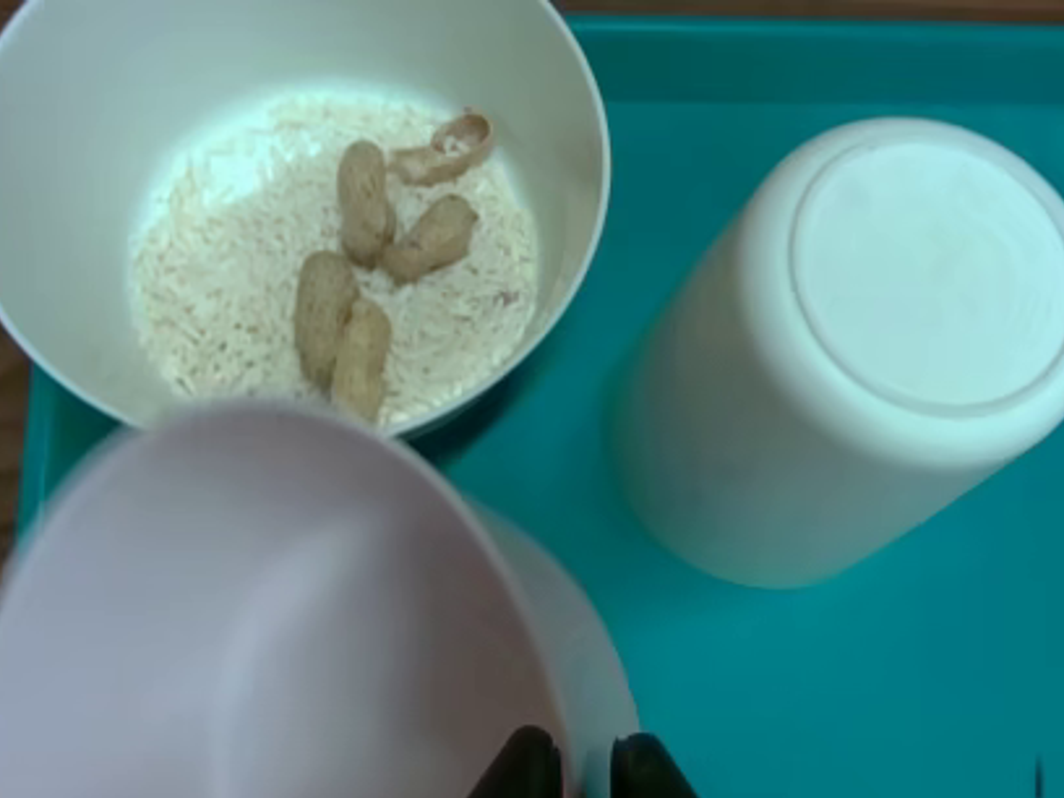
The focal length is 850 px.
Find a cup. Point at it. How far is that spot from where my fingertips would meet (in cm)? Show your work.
Where the fingertips would meet: pixel (582, 772), depth ≈ 9.5 cm
Cup: pixel (867, 353), depth ≈ 12.1 cm
Ahead = object depth - fingertip depth = 12.1 - 9.5 = 2.6 cm
Right of the fingertips ≈ 4.1 cm
Down from the fingertips ≈ -5.1 cm
Distance = √(ahead² + right² + down²) = √(2.6² + 4.1² + (-5.1)²) = 7.0 cm
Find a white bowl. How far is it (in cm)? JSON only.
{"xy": [113, 76], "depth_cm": 18.3}
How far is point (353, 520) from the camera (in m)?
0.124
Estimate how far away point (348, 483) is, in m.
0.120
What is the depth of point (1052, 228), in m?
0.126
